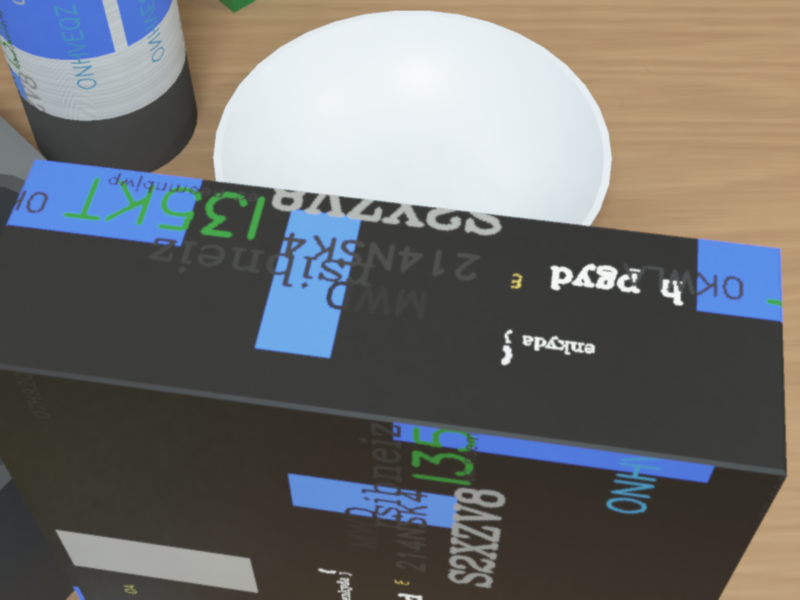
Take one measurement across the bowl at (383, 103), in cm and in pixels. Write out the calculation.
True span ≈ 16.0 cm
Edge pixels: (239, 86), (606, 130)
Span in the image = √((606 − 239)² + (130 − 86)²) = 370 px
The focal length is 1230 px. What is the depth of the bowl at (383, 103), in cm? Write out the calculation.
Depth = focal length × true span ÷ span in the image = 1230 × 16.0 ÷ 370 = 53.2 cm
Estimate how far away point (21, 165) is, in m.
0.521
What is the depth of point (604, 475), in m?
0.248
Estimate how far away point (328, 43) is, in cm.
55.8
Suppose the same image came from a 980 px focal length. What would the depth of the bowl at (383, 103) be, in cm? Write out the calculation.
Depth = focal length × true span ÷ span in the image = 980 × 16.0 ÷ 370 = 42.4 cm
